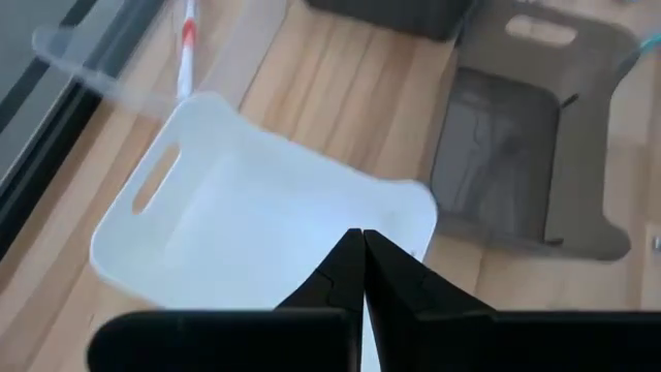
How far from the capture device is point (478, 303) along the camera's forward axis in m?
0.061

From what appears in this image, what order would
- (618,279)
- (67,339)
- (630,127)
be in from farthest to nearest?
(630,127) → (618,279) → (67,339)

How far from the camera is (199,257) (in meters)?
0.278

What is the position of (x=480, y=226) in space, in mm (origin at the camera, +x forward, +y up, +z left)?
(284, -32, -126)

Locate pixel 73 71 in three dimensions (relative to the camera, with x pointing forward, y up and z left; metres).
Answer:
(0.289, 0.103, 0.227)

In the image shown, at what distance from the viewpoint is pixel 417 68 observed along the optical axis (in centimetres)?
34.0

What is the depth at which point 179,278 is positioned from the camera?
10.72 inches

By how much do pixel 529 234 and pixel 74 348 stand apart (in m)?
0.385

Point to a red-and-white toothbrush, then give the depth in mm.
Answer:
(186, 41), 322 mm

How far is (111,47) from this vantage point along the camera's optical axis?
31.2 cm

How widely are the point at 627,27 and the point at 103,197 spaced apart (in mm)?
563

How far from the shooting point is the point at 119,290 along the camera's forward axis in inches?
10.74

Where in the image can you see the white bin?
(258, 223)

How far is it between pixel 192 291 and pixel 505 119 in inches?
12.79

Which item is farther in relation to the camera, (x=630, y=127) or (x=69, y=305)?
(x=630, y=127)

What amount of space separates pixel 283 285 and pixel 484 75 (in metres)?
0.283

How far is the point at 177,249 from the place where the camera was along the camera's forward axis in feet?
0.913

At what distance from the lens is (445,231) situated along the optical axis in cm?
29.0
